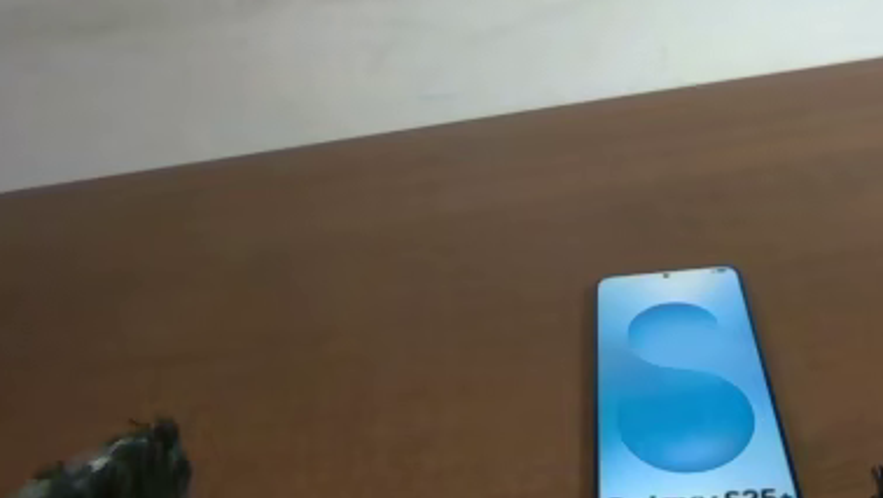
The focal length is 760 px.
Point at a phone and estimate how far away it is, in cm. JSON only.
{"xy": [699, 489], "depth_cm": 28.6}
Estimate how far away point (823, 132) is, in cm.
52.3
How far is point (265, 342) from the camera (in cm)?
40.2
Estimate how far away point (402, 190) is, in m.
0.528
